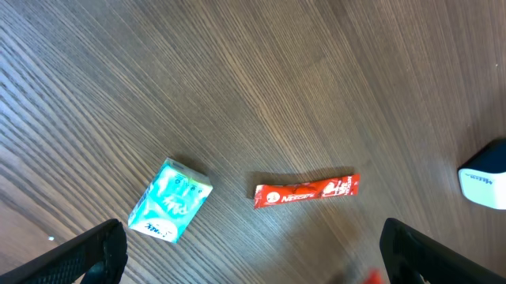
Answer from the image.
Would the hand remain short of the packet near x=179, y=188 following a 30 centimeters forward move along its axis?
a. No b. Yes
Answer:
a
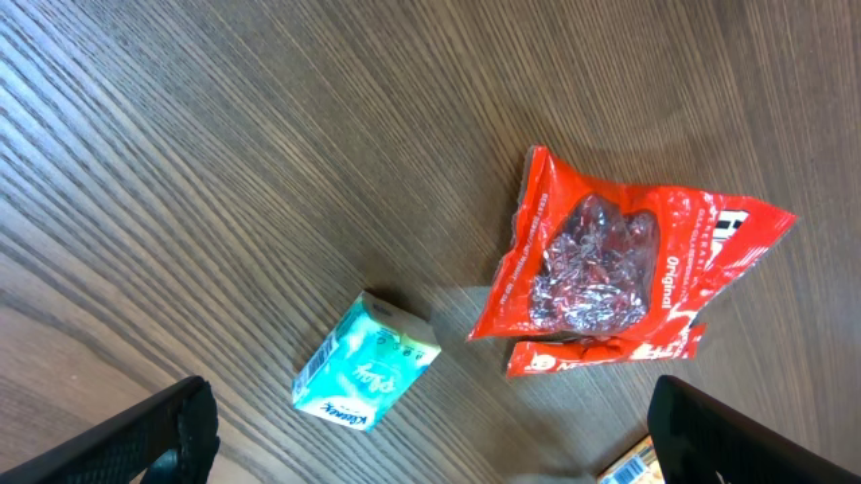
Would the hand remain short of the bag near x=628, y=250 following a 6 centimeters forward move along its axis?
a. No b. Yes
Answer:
b
